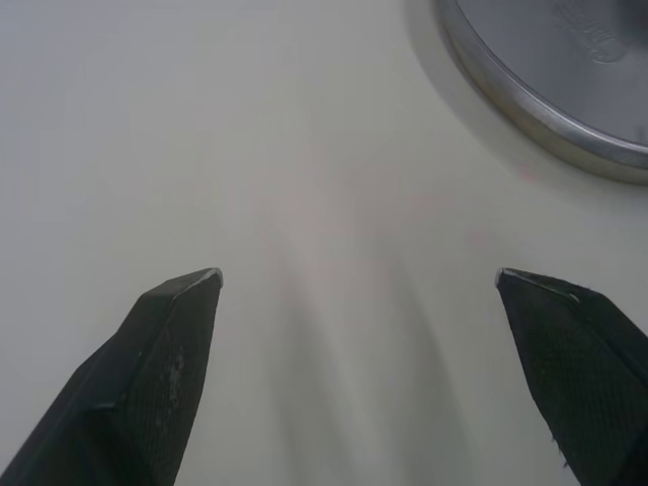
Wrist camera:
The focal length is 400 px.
From the viewpoint of this photo, the spot at [437, 133] is seventeen centimetres away.
As for the spot at [335, 220] and the spot at [415, 431], the farther away is the spot at [335, 220].
Measured point to point, the spot at [437, 133] and the spot at [383, 340] are nine centimetres apart.
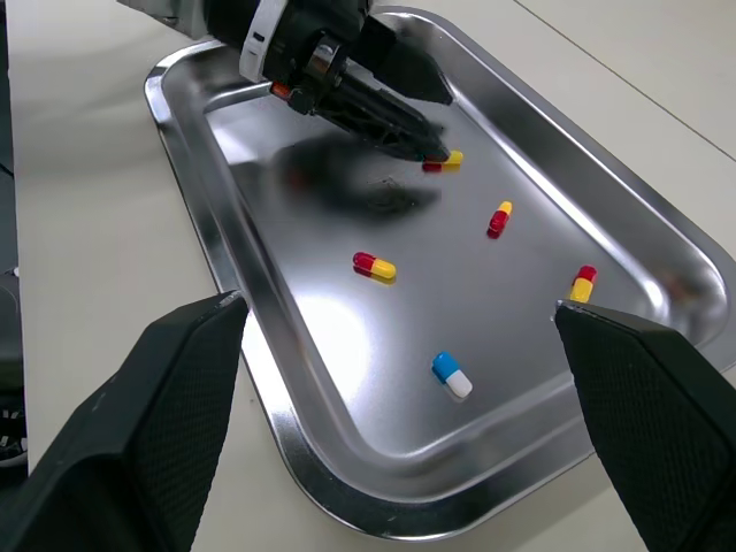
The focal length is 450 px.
From the viewpoint of this photo, the spot at [39, 407] is eighteen centimetres away.
As for the spot at [406, 76] and the spot at [309, 323], the farther away is the spot at [406, 76].
Measured point to point, the spot at [32, 162] and the spot at [406, 76] are twenty-two centimetres apart.
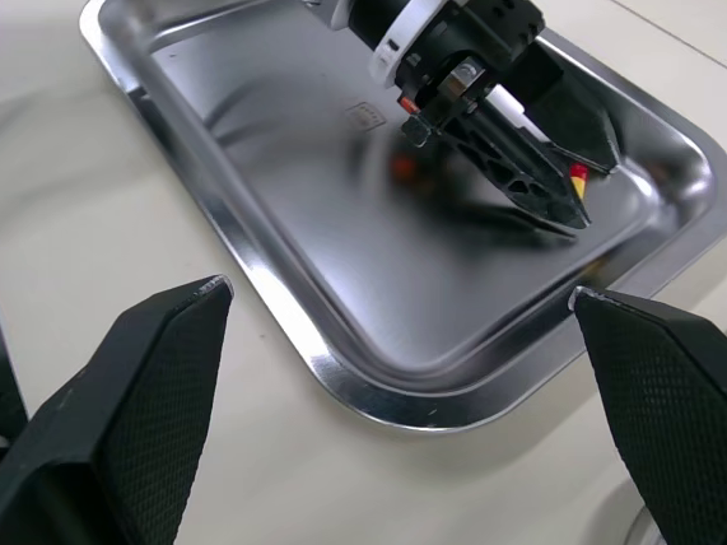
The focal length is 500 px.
From the viewpoint of this photo, the spot at [378, 1] is twenty-one centimetres away.
As for the spot at [162, 481] and the spot at [414, 287], the farther away is the spot at [414, 287].
Measured point to point, the spot at [414, 287] and the spot at [484, 144] are seven centimetres apart.
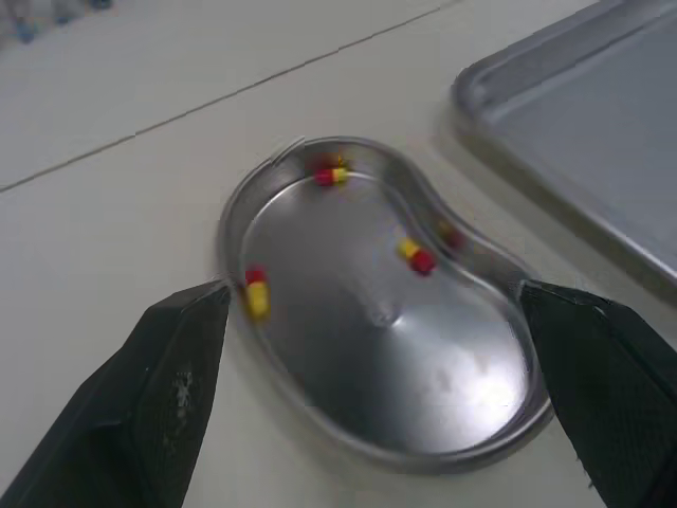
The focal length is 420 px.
From the viewpoint of this photo, the spot at [457, 483] is fifteen centimetres away.
As for the spot at [405, 311] and the spot at [377, 427], the farther away is the spot at [405, 311].
Measured point to point, the spot at [416, 478] and the spot at [497, 155] are seventeen centimetres apart.
